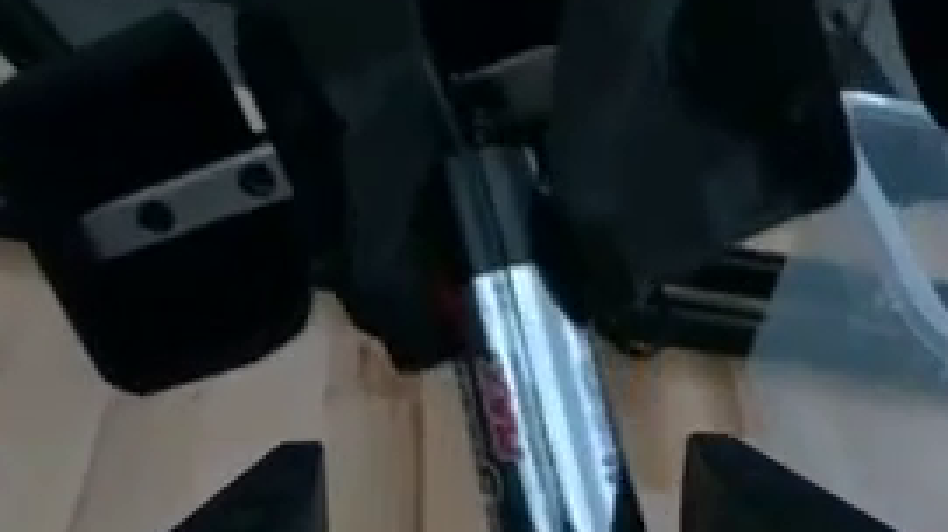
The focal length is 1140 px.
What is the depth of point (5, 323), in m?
0.51
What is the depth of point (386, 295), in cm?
11.8
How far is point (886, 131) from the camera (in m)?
0.52
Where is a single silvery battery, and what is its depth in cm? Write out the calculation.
Pixel: (529, 414)
Opposite edges: (478, 411), (601, 381)
Span in pixels = √((601 − 478)² + (411 − 381)²) = 127 px
True span ≈ 1.2 cm
Distance from the camera = focal length × true span ÷ span in pixels = 1140 × 1.2 ÷ 127 = 10.8 cm
